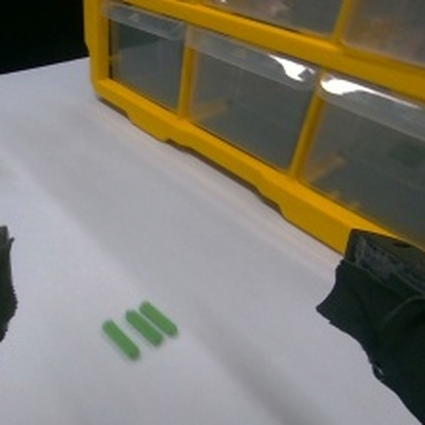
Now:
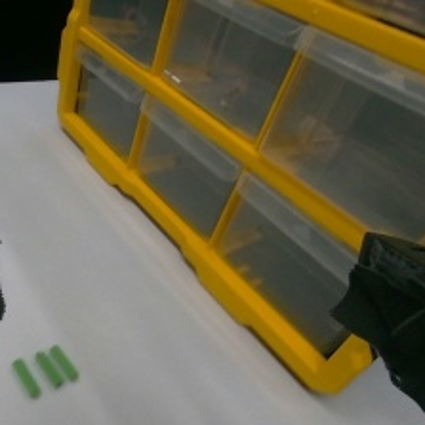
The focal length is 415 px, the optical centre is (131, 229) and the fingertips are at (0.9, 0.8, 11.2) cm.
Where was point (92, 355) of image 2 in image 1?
[185, 307]
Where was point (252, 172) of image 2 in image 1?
[334, 71]
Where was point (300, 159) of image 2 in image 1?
[395, 38]
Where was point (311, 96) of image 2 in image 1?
out of view
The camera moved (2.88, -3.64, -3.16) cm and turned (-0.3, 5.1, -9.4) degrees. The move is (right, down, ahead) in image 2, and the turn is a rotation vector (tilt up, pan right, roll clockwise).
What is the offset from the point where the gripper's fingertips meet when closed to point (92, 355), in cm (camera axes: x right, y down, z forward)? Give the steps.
In image 1: (185, 307)
Lens distortion: small
Without the rotation = (185, 307) rotated by (0.3, -5.1, 9.4) degrees = (135, 309)
Shift in y = 309 - 355 = -46 px
Pixels from centre = 309 - 229 = 80 px
Depth = (focal length * move down - pixels from centre * move ahead) / shift = (415 * (-3.64) - 80 * (-3.16)) / (-46) = (-1510.6 - (-252.8)) / (-46) = -1257.8 / (-46) = 27.3 cm
Right of the camera = (x - centre x) * depth / focal length = (92 - 131) * 27.3 / 415 = -2.6 cm
Down from the camera = (y - centre y) * depth / focal length = (355 - 229) * 27.3 / 415 = 8.3 cm
From the fingertips = (right, down, depth) - fingertips = (-2.6, 8.3, 27.3) - (0.9, 0.8, 11.2) = (-3.5, 7.5, 16.1) cm
Would closing now pinch that exact spot? no
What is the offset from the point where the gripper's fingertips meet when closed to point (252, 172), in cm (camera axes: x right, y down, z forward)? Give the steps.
In image 1: (334, 71)
Lens distortion: small
Without the rotation = (334, 71) rotated by (0.3, -5.1, 9.4) degrees = (312, 106)
Shift in y = 106 - 172 = -66 px
Pixels from centre = 106 - 229 = -123 px
Depth = (focal length * move down - pixels from centre * move ahead) / shift = (415 * (-3.64) - (-123) * (-3.16)) / (-66) = (-1510.6 - 388.68) / (-66) = -1899.28 / (-66) = 28.8 cm
Right of the camera = (x - centre x) * depth / focal length = (252 - 131) * 28.8 / 415 = 8.4 cm
Down from the camera = (y - centre y) * depth / focal length = (172 - 229) * 28.8 / 415 = -4.0 cm
From the fingertips = (right, down, depth) - fingertips = (8.4, -4.0, 28.8) - (0.9, 0.8, 11.2) = (7.5, -4.8, 17.6) cm
Would closing now pinch that exact spot? no
